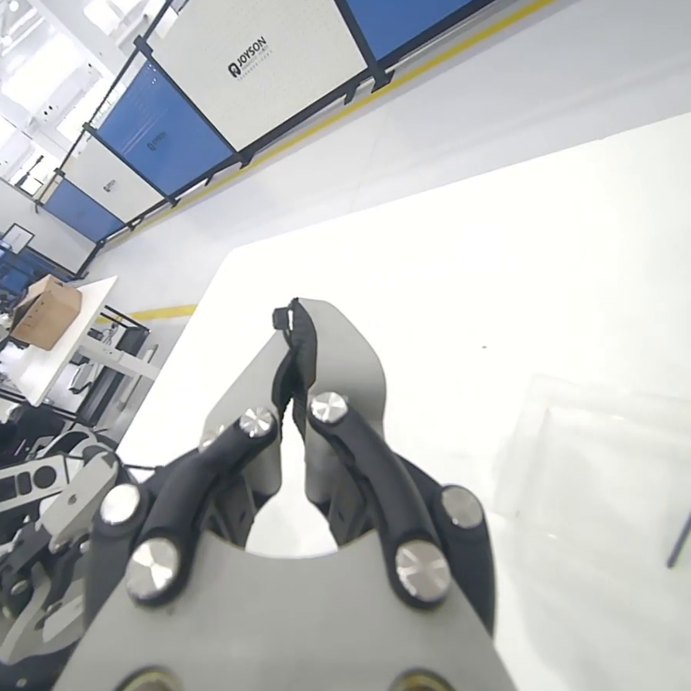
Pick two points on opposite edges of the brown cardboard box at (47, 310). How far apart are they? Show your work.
Physical span: about 30.8 cm
Edges: (29, 344), (62, 282)
Span in the image = sqrt((62 - 29)^2 + (344 - 282)^2) = 70 px
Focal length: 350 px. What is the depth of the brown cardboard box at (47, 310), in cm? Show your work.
Depth = focal length * physical span / span in the image = 350 * 30.8 / 70 = 154.0 cm
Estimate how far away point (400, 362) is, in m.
0.347
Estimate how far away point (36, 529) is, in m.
0.207
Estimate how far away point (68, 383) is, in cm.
274.2
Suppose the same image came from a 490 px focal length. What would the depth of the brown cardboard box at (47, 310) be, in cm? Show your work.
Depth = focal length * physical span / span in the image = 490 * 30.8 / 70 = 215.6 cm
